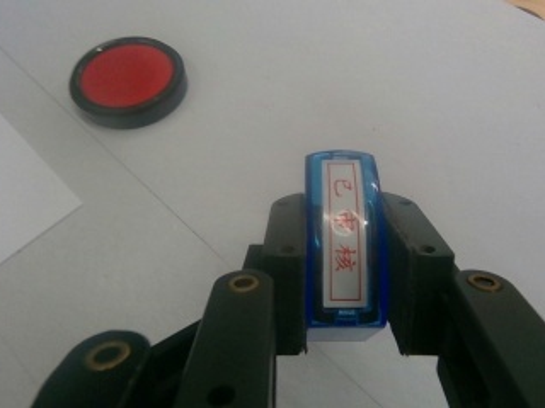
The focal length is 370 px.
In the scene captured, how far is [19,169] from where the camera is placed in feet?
0.732

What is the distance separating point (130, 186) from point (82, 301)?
0.212 ft

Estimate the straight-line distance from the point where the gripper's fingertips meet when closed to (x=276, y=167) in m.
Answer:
0.107

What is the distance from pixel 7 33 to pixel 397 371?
334 millimetres

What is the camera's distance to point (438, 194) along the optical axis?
0.199 meters

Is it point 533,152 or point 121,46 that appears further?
point 121,46

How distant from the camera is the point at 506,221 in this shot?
7.44 inches

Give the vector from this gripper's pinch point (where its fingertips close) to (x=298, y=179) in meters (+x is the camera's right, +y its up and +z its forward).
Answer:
(-0.004, 0.020, 0.098)

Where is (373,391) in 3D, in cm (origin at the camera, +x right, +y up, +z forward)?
(4.4, -8.1, 15.6)

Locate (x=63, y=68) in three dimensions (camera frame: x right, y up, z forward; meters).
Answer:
(-0.139, 0.091, 0.261)

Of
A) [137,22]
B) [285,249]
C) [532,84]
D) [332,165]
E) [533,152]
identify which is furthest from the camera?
[137,22]

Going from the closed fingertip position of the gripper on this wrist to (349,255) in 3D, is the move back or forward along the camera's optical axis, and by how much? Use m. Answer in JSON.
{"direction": "back", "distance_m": 0.021}

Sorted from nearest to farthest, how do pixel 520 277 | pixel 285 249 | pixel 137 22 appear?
pixel 285 249, pixel 520 277, pixel 137 22

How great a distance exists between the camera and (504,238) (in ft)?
0.606

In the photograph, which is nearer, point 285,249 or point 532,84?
point 285,249

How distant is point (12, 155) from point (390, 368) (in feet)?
0.775

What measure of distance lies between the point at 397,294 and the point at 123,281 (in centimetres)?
14.7

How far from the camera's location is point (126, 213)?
20.5cm

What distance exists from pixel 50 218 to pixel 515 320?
217mm

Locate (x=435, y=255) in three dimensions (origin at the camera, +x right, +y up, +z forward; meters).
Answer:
(0.033, -0.010, 0.072)

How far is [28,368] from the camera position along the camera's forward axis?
172 mm

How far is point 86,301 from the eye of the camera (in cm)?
18.4

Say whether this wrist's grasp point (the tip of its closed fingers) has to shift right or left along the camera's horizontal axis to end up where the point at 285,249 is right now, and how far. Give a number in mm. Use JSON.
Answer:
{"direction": "left", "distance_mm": 17}

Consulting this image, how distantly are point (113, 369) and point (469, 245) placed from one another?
18.0cm

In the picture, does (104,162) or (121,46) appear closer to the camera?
(104,162)

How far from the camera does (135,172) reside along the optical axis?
0.713ft

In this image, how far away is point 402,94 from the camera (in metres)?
0.235
